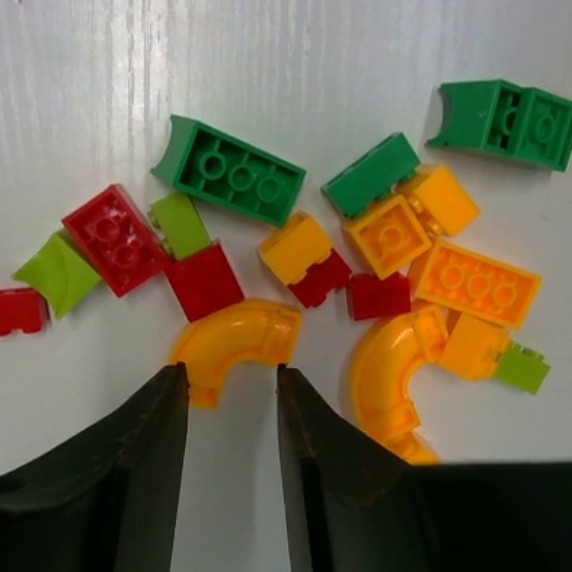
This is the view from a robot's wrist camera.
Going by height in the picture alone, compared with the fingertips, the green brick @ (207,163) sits higher.
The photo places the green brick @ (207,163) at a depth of 13.8 centimetres.
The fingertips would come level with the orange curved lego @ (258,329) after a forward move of 1.1 centimetres.
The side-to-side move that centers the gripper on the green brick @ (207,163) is 0.5 centimetres left.
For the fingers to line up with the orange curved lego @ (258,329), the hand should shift 0.7 centimetres right.
